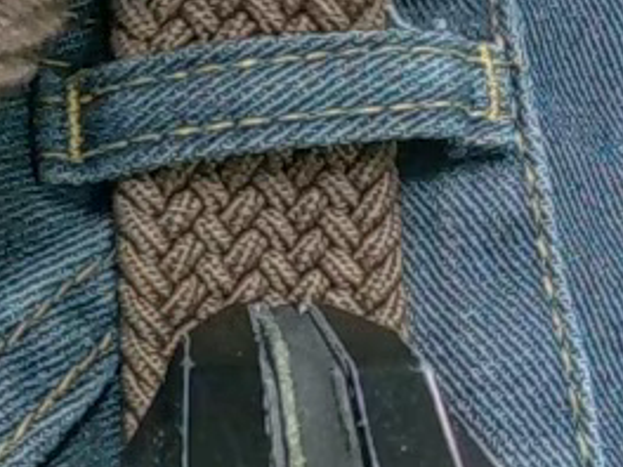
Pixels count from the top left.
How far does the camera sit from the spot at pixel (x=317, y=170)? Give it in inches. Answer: Approx. 3.9 in
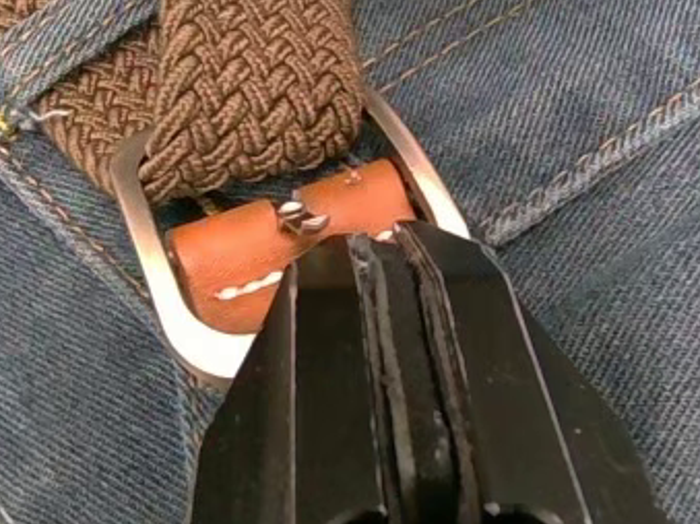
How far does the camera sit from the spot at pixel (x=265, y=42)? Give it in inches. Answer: Approx. 4.1 in
